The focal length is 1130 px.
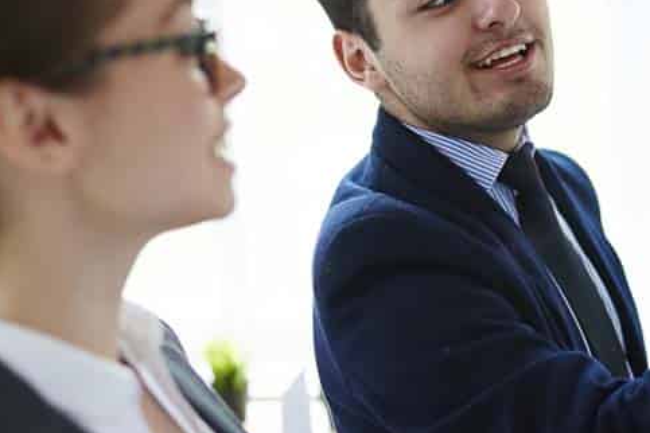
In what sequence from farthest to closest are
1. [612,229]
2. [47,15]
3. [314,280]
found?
1. [612,229]
2. [314,280]
3. [47,15]

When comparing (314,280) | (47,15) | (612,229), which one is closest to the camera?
(47,15)

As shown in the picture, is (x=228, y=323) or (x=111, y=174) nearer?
(x=111, y=174)

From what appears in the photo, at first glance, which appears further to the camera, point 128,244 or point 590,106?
point 590,106

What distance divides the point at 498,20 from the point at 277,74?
5.09ft

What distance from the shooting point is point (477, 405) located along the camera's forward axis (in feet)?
2.90

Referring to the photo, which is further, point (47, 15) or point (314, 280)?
point (314, 280)

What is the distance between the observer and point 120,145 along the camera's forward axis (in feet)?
2.52

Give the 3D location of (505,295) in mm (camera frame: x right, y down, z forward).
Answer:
(159, 70, 989)

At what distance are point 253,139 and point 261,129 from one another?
30 mm

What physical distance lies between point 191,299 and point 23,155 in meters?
2.05

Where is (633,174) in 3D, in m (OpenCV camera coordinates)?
(0.67, -0.09, 2.41)

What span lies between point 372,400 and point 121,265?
290mm

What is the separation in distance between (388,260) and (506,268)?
4.3 inches

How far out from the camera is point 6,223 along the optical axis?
77cm

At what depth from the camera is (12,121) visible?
736 millimetres

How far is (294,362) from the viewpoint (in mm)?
2712

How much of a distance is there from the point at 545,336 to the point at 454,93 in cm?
29

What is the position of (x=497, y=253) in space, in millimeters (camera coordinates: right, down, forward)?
(155, 33, 1010)

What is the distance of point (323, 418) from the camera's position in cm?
258

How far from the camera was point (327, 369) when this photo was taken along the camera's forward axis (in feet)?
3.87

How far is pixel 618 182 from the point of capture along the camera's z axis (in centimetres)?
243

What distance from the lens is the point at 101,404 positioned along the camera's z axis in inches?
30.0
